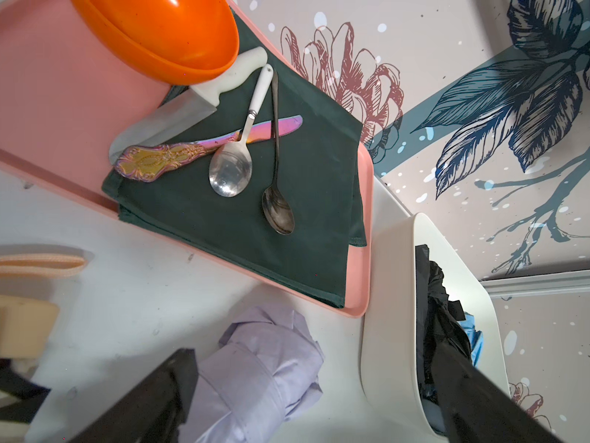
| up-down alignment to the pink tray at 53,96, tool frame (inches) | up 3 |
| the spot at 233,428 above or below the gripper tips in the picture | below |
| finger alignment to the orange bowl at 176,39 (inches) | left 5 and up 5 |
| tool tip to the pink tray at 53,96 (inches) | 9 |
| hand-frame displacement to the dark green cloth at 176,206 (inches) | left 4, up 0 and forward 4 |
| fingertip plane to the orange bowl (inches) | 7 |
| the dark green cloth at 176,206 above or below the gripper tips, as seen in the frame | above |
